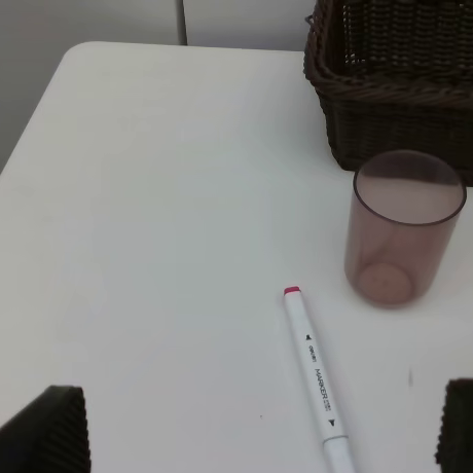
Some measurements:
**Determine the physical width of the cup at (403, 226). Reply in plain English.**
The span of the cup at (403, 226) from edge to edge is 58 millimeters.

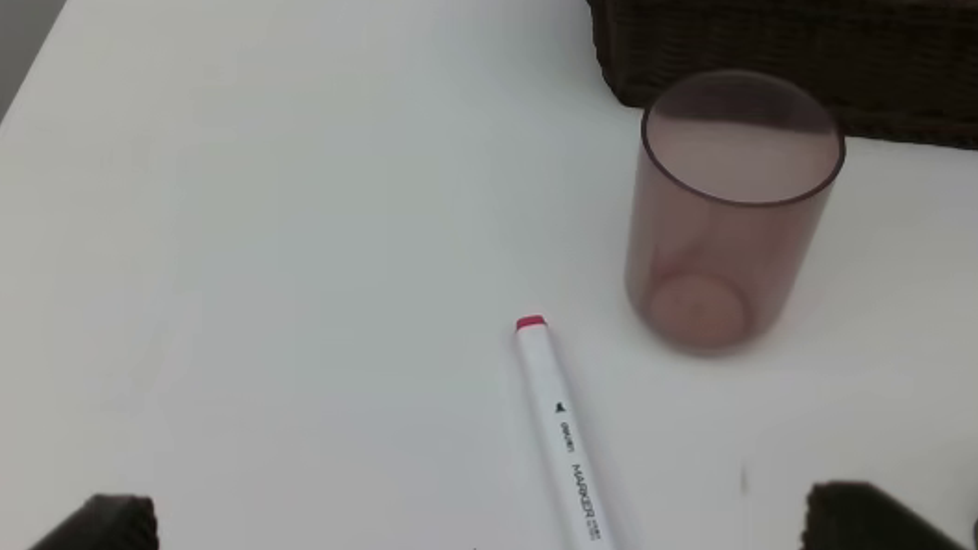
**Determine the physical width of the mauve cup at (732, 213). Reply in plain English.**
The span of the mauve cup at (732, 213) from edge to edge is 60 millimeters.

